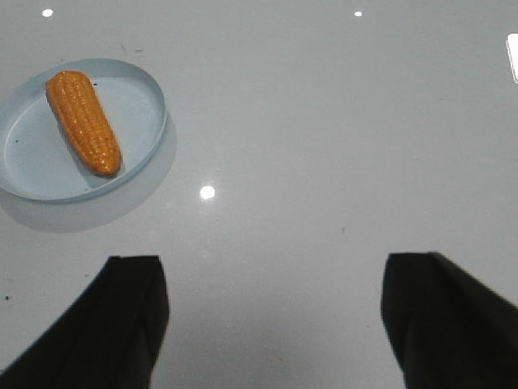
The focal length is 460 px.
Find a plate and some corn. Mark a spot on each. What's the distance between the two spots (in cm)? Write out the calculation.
Plate: pixel (28, 158), depth ≈ 46.9 cm
Corn: pixel (72, 99), depth ≈ 45.6 cm
Difference across the image ≈ 7.6 cm
Depth difference = 46.9 - 45.6 = 1.3 cm
Total distance = sqrt(difference across the image^2 + depth difference^2) = sqrt(7.6^2 + 1.3^2) = 7.7 cm
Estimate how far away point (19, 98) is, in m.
0.502
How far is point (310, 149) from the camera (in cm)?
45.4
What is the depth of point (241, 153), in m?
0.457
